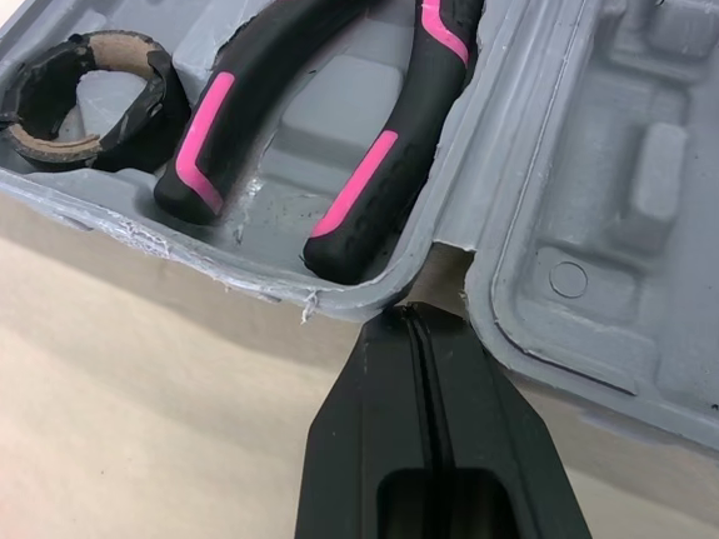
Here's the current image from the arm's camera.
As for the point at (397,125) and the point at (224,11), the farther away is the point at (224,11).
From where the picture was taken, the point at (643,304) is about 9 cm away.
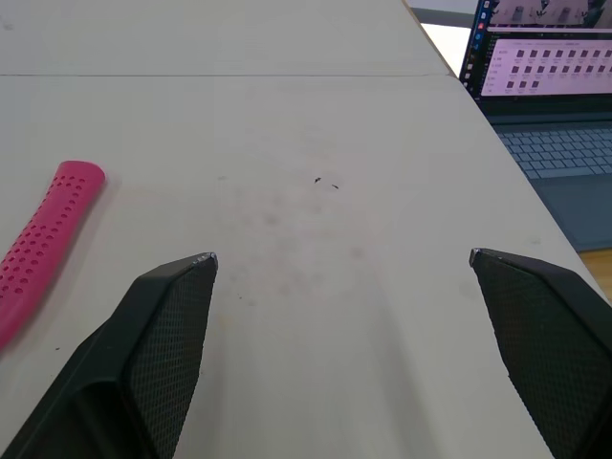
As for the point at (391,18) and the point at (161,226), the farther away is the point at (391,18).
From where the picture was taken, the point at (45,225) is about 17 cm away.
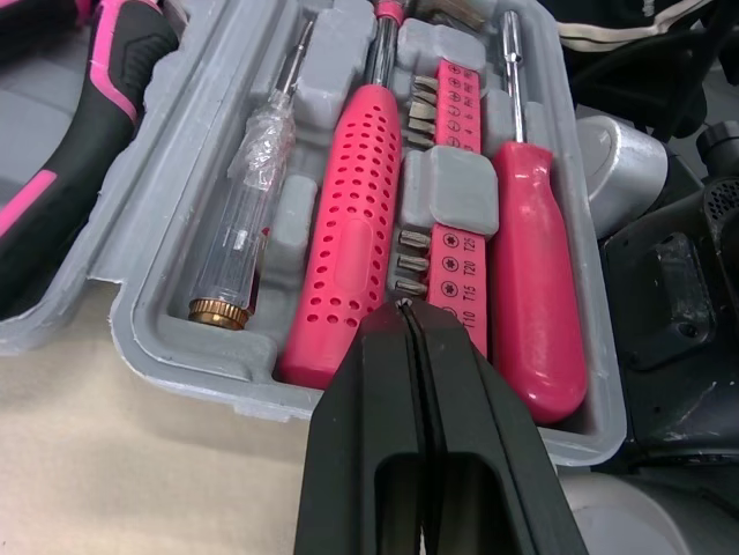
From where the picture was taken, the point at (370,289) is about 11 cm away.
